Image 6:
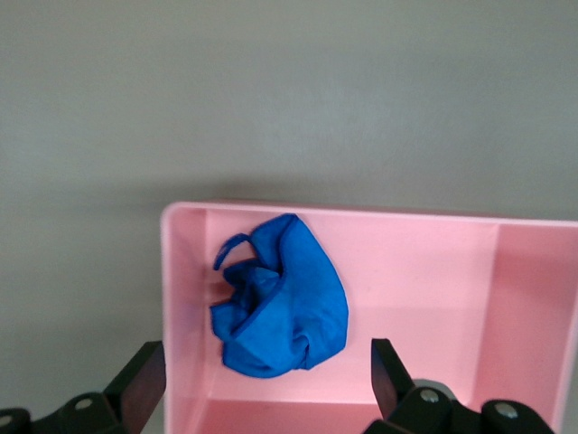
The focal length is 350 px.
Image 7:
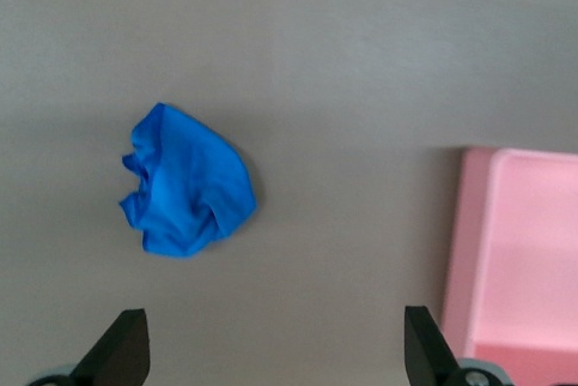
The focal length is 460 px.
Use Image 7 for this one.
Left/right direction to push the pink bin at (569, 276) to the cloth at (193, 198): left.
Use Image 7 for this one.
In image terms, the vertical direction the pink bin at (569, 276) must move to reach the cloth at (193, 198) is up.
